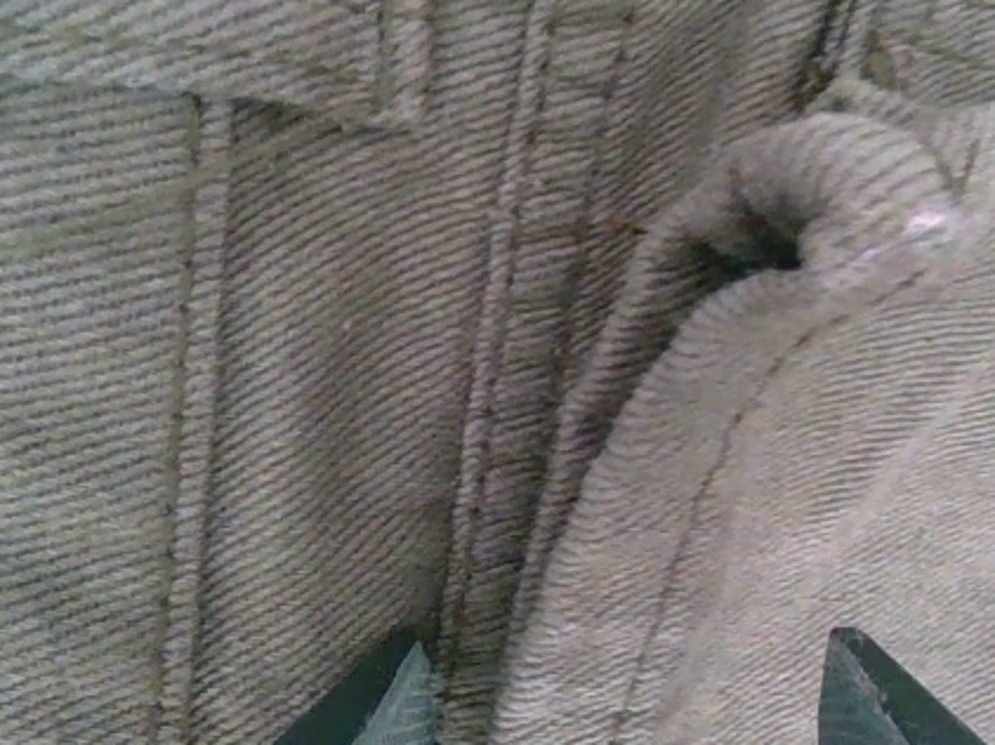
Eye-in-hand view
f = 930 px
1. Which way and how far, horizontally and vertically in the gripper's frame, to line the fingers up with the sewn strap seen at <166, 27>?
3.8cm to the left, 6.3cm up.
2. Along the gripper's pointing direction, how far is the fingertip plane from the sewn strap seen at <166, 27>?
Approx. 0.9cm.
